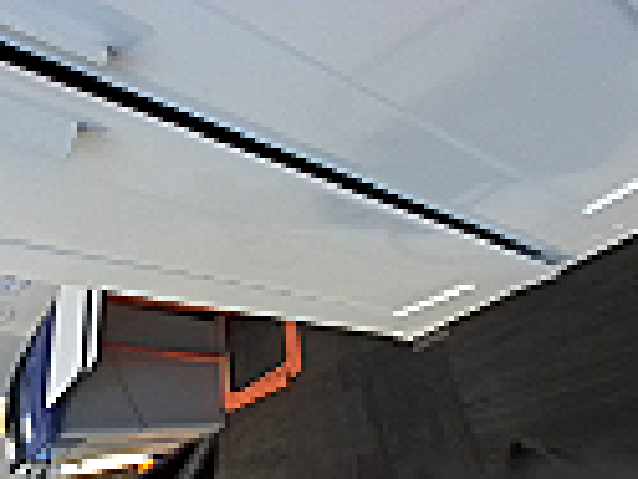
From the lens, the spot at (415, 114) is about 49 centimetres away.
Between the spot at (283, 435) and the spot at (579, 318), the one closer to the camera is the spot at (579, 318).
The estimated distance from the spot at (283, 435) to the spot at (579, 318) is 99 centimetres.
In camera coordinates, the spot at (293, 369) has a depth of 150 centimetres.
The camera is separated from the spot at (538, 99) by 50 centimetres.
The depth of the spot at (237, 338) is 183 centimetres.
